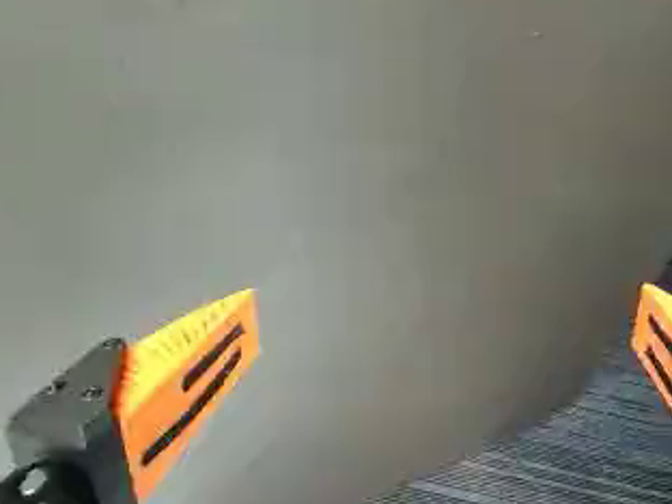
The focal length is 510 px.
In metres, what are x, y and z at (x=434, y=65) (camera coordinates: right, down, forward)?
(0.059, -0.113, 0.295)

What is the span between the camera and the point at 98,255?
34.1 centimetres

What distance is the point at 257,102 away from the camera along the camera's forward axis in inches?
11.27

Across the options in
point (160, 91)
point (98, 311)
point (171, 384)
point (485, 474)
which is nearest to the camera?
point (171, 384)

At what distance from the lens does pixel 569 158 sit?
15.83 inches

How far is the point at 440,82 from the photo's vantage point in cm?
30.7

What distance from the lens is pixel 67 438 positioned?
0.396ft

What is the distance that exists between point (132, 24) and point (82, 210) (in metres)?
0.116

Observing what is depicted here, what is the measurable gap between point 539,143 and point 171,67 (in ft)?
0.870

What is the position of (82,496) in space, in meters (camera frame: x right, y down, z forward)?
(-0.051, 0.049, 0.125)

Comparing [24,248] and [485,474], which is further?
[485,474]

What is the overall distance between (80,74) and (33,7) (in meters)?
0.034

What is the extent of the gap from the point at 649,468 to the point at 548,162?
871mm

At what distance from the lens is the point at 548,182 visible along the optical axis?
1.367 ft

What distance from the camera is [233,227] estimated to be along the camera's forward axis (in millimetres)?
355

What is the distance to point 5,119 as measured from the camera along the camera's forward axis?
0.261 m

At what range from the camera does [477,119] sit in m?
0.339

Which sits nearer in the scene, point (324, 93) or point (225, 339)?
point (225, 339)

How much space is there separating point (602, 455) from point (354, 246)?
0.866 m

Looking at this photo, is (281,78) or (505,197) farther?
(505,197)

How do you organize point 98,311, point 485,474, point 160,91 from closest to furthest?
point 160,91
point 98,311
point 485,474

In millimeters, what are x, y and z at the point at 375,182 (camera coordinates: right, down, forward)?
(28, -50, 359)

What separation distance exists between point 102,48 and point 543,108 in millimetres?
276
